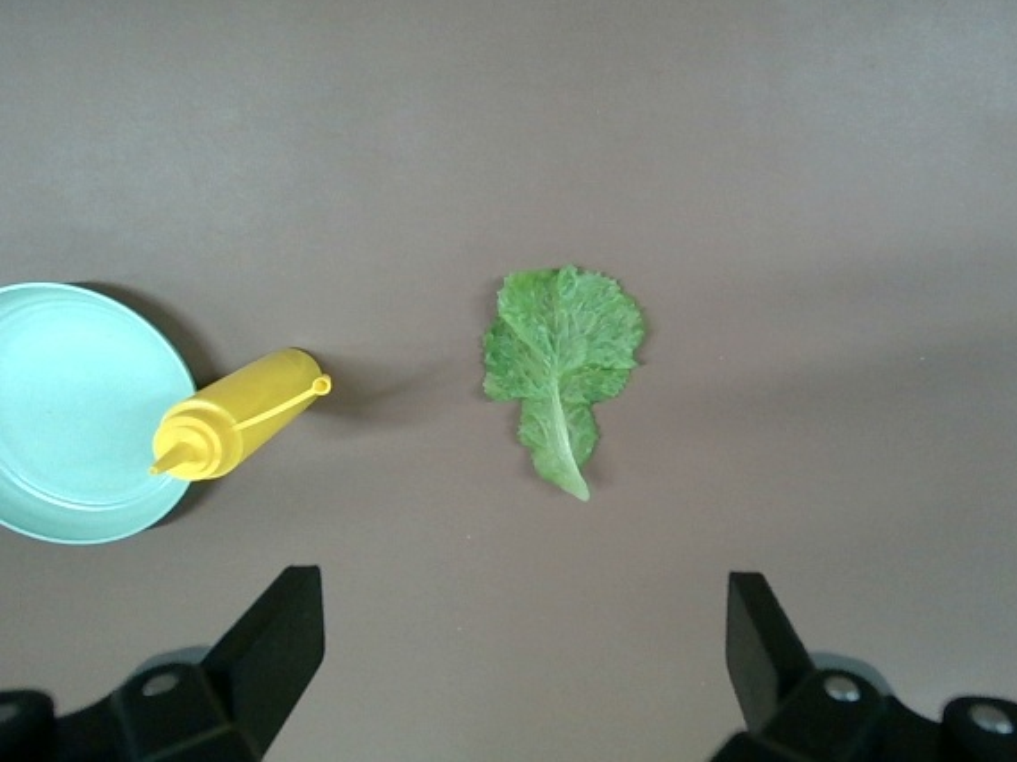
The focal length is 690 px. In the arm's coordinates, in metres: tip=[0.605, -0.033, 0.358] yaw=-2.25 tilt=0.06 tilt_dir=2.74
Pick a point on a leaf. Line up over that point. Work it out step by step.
Leaf: pixel (565, 333)
Where the gripper would land: (549, 339)
Error right in the picture ≈ 0.012 m
Error up in the picture ≈ 0.003 m
Picture right, in the arm's axes = (cos(yaw), sin(yaw)) = (cos(-2.25), sin(-2.25)) = (-0.628, -0.778)
Picture up, in the arm's axes = (-sin(yaw), cos(yaw)) = (0.778, -0.628)
Move = error right × picture right + error up × picture up = 0.012 × (-0.628, -0.778) + 0.003 × (0.778, -0.628) = (-0.005, -0.011) m
New position = tip + move = (0.605, -0.033) + (-0.005, -0.011) = (0.600, -0.044) m
Distance to move = √((-0.005)² + (-0.011)²) = 0.012 m
Lined up before moving (within 0.02 m)? 0.012 < 0.02, so yes
